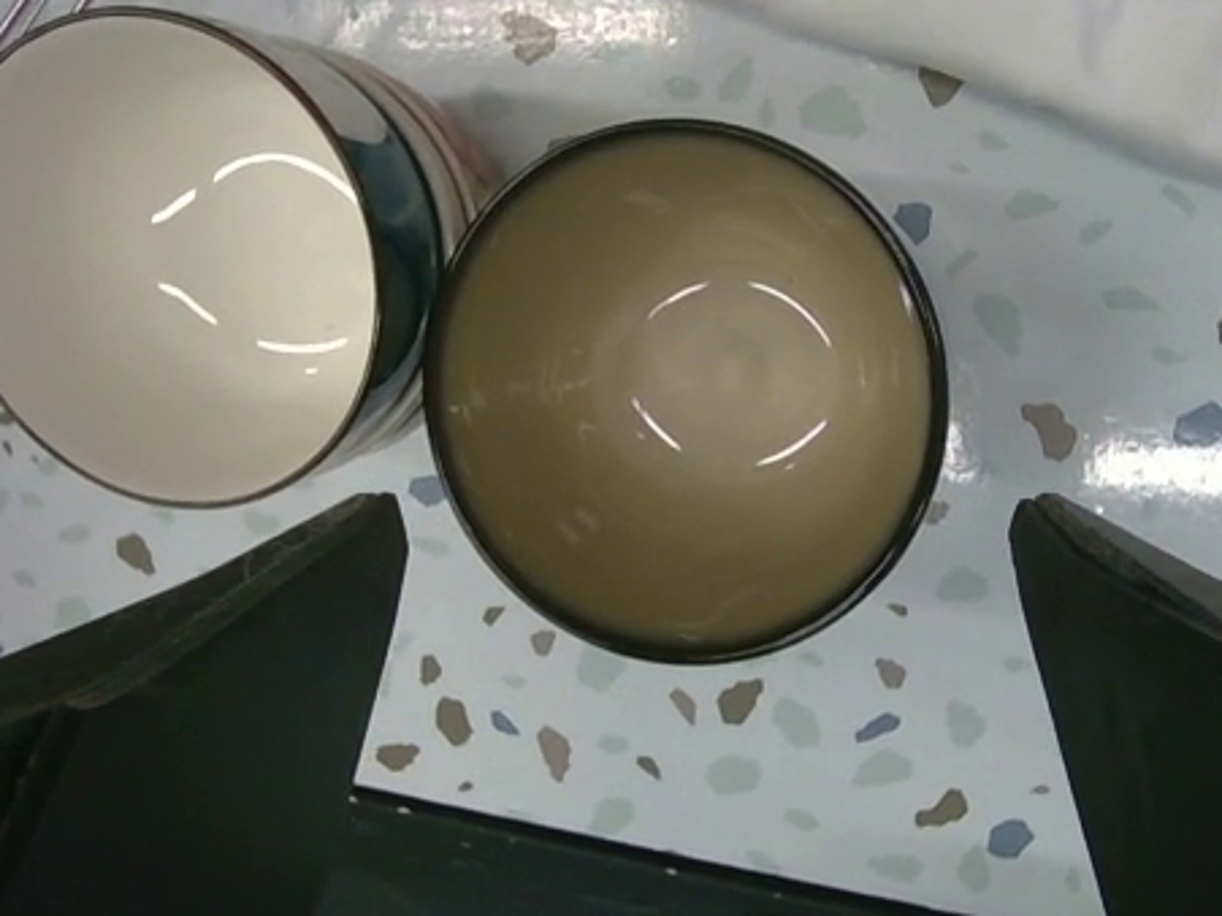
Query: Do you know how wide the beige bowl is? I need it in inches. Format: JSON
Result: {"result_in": 4.8}
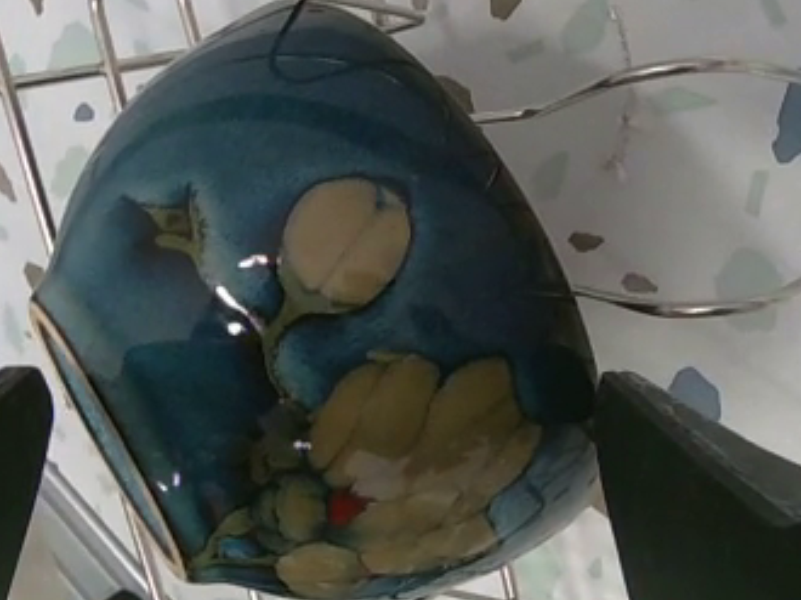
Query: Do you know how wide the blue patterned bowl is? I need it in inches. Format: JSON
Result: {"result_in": 3.2}
